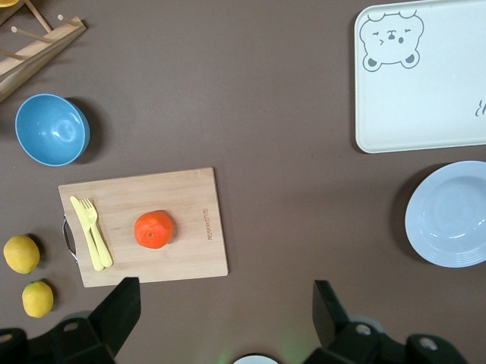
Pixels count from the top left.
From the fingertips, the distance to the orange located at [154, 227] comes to 431 mm.
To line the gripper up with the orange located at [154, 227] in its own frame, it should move 164 mm left and 53 mm down.
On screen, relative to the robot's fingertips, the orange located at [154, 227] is higher.
